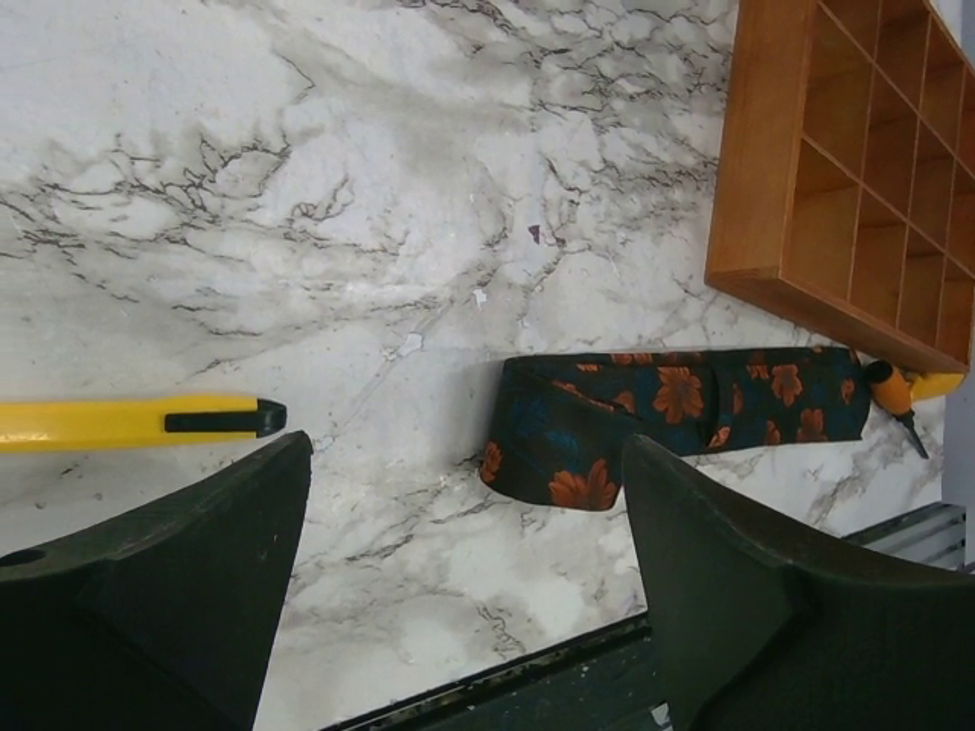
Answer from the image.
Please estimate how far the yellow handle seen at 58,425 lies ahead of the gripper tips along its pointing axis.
0.7 inches

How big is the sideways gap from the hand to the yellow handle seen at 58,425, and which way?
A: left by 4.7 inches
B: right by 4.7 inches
A

